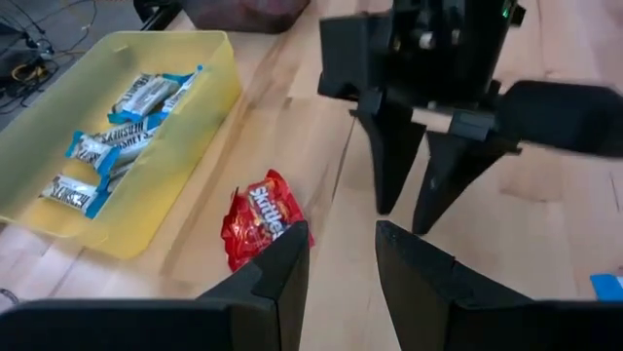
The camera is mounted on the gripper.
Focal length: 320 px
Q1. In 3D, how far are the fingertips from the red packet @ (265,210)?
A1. Roughly 17.1 centimeters.

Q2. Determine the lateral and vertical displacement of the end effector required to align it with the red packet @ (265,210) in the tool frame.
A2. Left: 5.3 centimeters / down: 6.3 centimeters.

